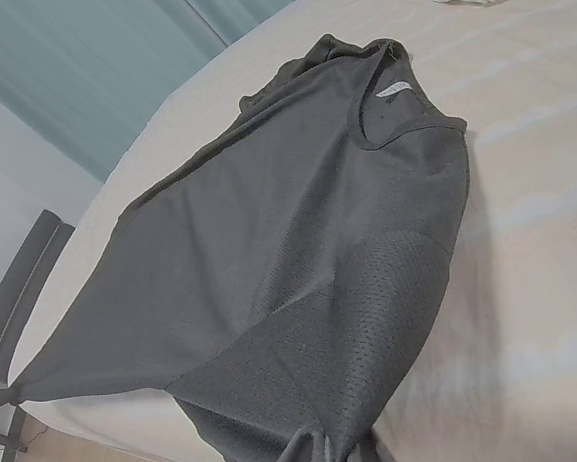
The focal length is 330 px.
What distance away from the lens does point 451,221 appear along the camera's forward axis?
15.6cm

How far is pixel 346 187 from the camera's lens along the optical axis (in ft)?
0.777

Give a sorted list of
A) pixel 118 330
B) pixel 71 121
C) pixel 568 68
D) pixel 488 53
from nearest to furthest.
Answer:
pixel 568 68 < pixel 488 53 < pixel 118 330 < pixel 71 121

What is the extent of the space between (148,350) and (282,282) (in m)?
0.158

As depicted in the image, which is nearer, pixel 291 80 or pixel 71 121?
pixel 291 80

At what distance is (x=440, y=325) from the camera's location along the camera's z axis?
0.147m

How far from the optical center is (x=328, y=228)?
22.7 cm

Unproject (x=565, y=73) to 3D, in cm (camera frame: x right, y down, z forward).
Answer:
(19.8, -12.1, 18.0)

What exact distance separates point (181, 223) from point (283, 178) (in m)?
0.166

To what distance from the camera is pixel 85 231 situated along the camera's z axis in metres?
0.932

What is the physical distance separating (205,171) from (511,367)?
1.407ft

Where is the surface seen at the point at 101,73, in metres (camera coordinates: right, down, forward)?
(-1.171, -0.975, 1.831)

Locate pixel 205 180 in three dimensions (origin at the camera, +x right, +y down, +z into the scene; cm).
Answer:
(-11.1, -6.8, 44.0)

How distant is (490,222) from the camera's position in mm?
159

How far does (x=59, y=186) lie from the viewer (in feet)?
7.434

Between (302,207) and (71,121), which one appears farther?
(71,121)

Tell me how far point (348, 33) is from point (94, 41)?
6.159 feet

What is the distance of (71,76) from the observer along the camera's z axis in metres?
1.843

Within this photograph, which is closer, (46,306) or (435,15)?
(435,15)

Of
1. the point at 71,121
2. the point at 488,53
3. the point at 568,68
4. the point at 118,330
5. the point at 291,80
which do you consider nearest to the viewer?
the point at 568,68

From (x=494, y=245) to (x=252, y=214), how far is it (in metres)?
0.211

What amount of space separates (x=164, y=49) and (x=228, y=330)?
1.948 m

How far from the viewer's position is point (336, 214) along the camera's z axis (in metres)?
0.229
